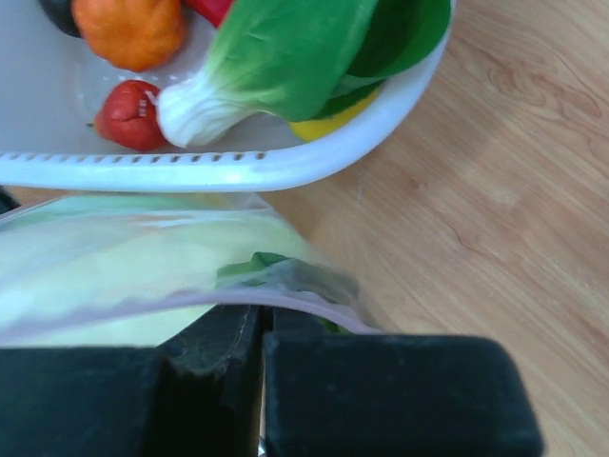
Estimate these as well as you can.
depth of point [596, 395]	0.314 m
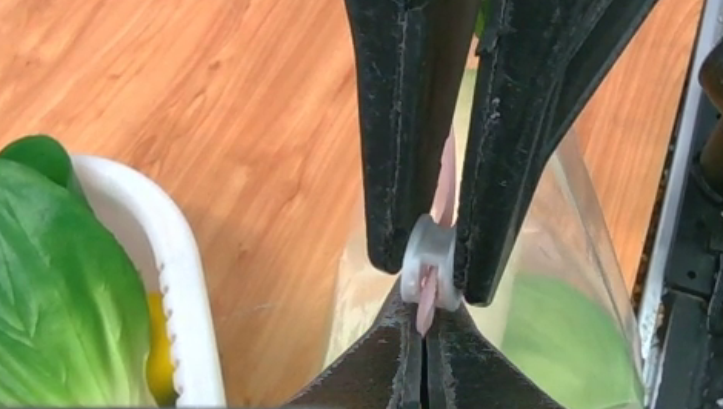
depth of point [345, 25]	0.580 m
